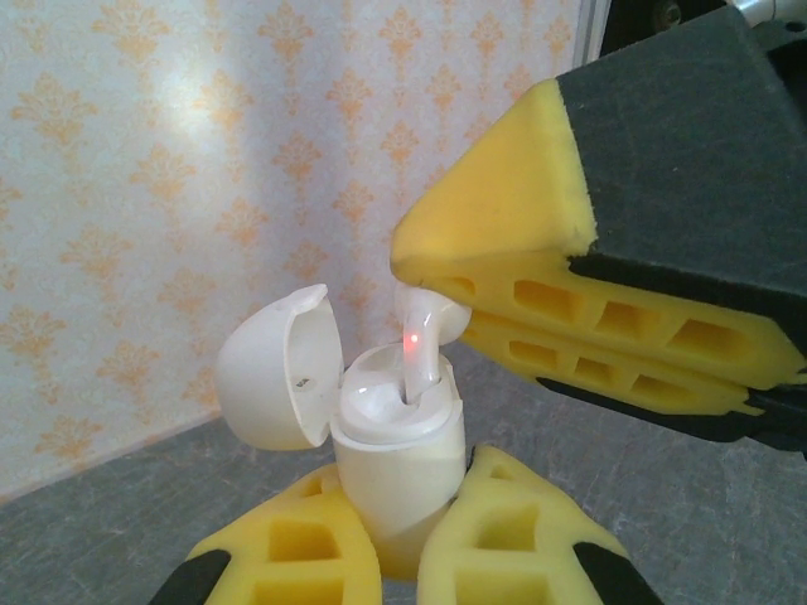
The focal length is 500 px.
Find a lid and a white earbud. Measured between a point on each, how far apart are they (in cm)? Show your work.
Lid: at (281, 364), depth ≈ 6.7 cm
White earbud: at (433, 320), depth ≈ 8.2 cm
Difference in the image plane ≈ 2.2 cm
Depth difference = 8.2 − 6.7 = 1.5 cm
Straight-line distance = √(difference in the image plane² + depth difference²) = √(2.2² + 1.5²) = 2.7 cm
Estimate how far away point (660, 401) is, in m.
0.09
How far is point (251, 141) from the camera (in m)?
0.52
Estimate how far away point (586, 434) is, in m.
0.56
